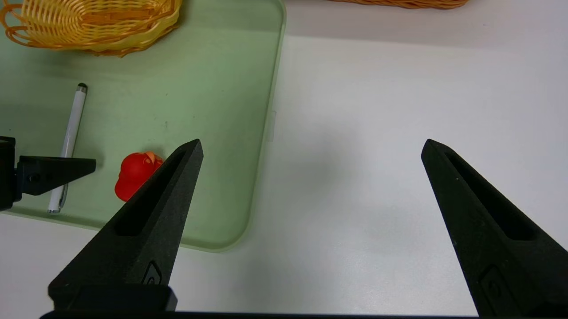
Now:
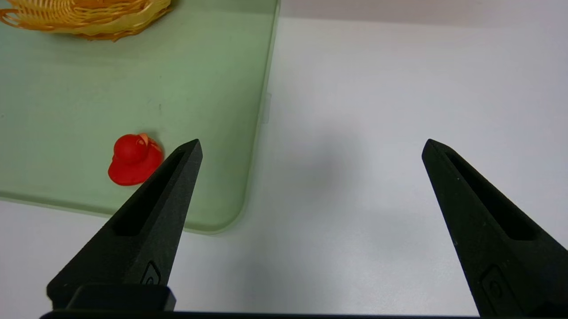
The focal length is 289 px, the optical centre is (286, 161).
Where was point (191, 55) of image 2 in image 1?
[197, 72]
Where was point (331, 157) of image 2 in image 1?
[337, 174]
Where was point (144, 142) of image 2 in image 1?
[151, 161]
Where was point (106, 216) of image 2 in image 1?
hidden
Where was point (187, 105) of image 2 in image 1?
[194, 121]
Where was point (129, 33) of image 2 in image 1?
[136, 50]
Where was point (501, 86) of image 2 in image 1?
[505, 103]
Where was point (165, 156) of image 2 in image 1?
hidden
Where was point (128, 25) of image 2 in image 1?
[136, 43]
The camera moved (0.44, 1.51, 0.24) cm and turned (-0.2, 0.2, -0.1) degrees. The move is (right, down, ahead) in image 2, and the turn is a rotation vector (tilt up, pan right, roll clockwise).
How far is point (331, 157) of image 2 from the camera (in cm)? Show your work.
Match in image 1: (337, 174)
Lens distortion: small
With the camera's turn undone = (337, 174) rotated by (0.2, -0.2, 0.1) degrees = (336, 173)
Parallax in y = 173 - 157 = 16 px
Pixels from centre = 173 - 161 = 12 px
Depth = (focal length * move down - pixels from centre * move ahead) / parallax = (289 * 1.51 - 12 * 0.24) / 16 = (436.39 - 2.88) / 16 = 433.51 / 16 = 27.1 cm
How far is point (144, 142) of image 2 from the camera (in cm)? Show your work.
Match in image 1: (151, 161)
Lens distortion: small
With the camera's turn undone = (151, 161) rotated by (0.2, -0.2, 0.1) degrees = (150, 160)
Parallax in y = 160 - 142 = 18 px
Pixels from centre = 160 - 161 = -1 px
Depth = (focal length * move down - pixels from centre * move ahead) / parallax = (289 * 1.51 - (-1) * 0.24) / 18 = (436.39 - (-0.24)) / 18 = 436.63 / 18 = 24.3 cm
